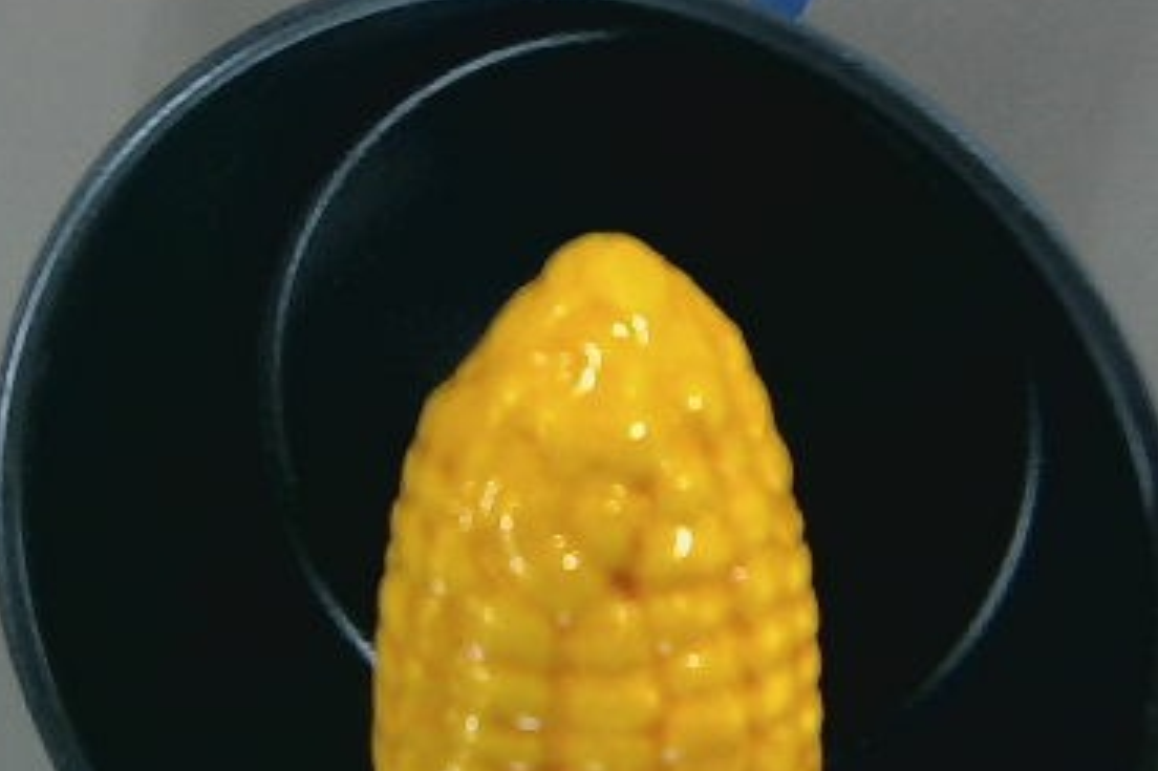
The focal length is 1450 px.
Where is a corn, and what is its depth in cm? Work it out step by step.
Position in the image: (596, 612)
Opposite edges: (385, 583), (810, 583)
Size in the image = 810 - 385 = 425 px
Actual size ~ 4.8 cm
Distance = focal length * actual size / size in the image = 1450 * 4.8 / 425 = 16.4 cm
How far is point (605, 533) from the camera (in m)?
0.152
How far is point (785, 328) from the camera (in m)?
0.260
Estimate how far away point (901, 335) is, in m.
0.255
